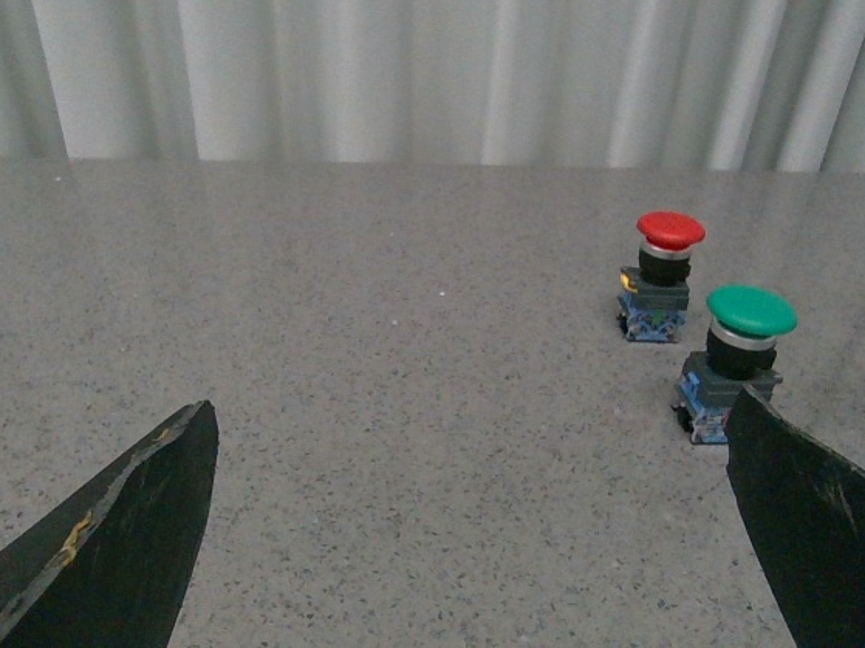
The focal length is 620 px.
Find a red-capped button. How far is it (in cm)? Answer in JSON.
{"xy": [675, 231], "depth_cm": 35.7}
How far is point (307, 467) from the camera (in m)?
0.294
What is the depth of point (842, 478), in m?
0.078
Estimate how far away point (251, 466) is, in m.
0.295
